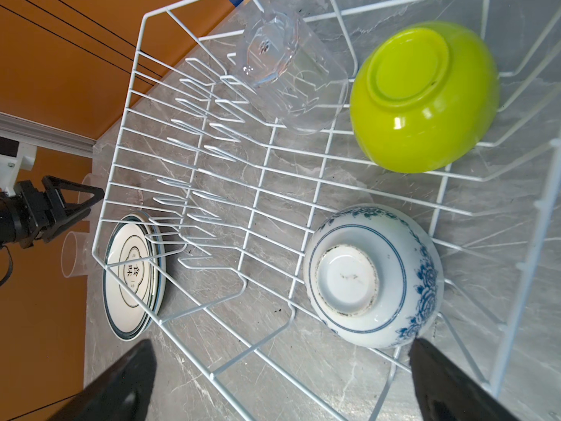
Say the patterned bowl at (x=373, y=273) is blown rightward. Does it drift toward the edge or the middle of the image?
the edge
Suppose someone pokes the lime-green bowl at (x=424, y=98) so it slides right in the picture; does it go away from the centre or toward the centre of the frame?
away from the centre
